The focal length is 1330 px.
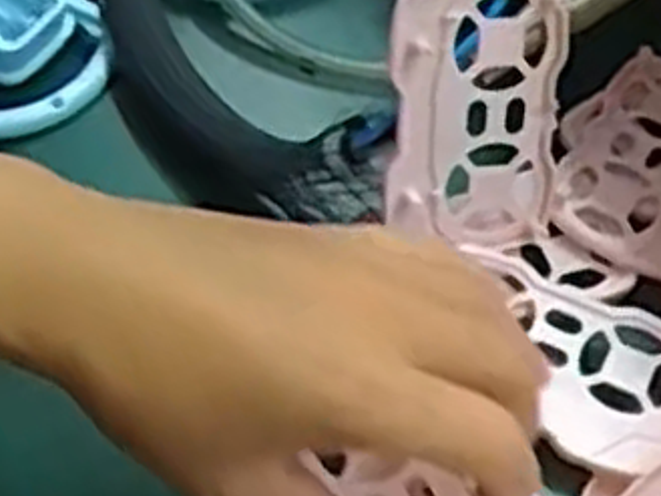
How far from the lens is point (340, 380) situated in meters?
0.299

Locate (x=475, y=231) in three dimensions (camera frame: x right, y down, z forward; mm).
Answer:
(46, -5, 429)

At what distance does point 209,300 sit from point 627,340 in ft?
0.538

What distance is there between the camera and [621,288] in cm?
42.8

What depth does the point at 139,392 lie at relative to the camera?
301 mm

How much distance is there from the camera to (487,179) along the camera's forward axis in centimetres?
42.5

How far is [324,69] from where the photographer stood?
0.494 metres

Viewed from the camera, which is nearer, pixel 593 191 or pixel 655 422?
pixel 655 422

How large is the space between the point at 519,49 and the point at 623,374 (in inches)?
4.10

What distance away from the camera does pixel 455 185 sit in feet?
1.405

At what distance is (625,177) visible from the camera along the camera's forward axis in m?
0.447

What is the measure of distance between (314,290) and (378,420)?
1.32 inches

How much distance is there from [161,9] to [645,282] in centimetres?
20.8

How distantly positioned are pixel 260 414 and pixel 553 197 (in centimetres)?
16.2

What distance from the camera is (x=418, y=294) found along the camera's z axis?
13.04 inches

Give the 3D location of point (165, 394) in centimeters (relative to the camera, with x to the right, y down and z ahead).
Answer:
(-3.8, 3.3, 30.0)

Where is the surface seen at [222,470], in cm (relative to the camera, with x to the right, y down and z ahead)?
(-2.6, 5.3, 31.3)

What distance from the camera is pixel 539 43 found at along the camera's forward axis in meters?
0.414

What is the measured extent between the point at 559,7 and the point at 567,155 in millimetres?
59
